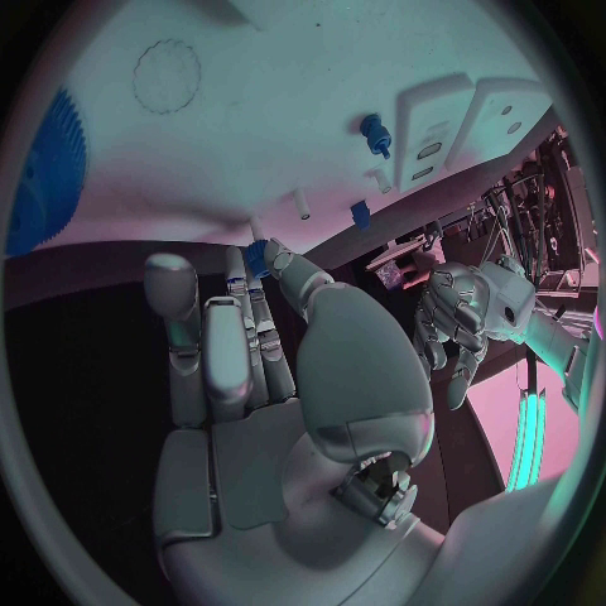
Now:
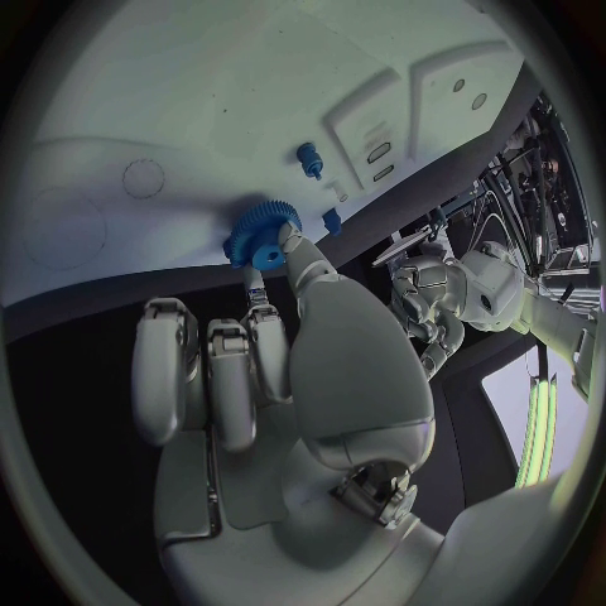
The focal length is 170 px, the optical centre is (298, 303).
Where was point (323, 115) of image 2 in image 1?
[400, 92]
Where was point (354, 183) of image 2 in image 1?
[393, 177]
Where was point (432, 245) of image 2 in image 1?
[426, 255]
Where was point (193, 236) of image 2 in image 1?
[210, 200]
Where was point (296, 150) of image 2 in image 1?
[361, 120]
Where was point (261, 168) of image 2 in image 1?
[321, 126]
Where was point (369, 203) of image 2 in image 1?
[392, 203]
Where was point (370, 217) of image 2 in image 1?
[386, 219]
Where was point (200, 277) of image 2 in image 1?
[201, 260]
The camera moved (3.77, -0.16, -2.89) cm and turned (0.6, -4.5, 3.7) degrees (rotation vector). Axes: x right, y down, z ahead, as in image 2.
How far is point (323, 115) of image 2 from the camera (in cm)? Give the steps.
Same point in image 1: (400, 92)
Lens distortion: too large to triangulate
Depth ≈ 7.9 cm
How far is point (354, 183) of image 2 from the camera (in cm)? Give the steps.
Same point in image 1: (393, 177)
Lens distortion: too large to triangulate
Depth ≈ 16.4 cm
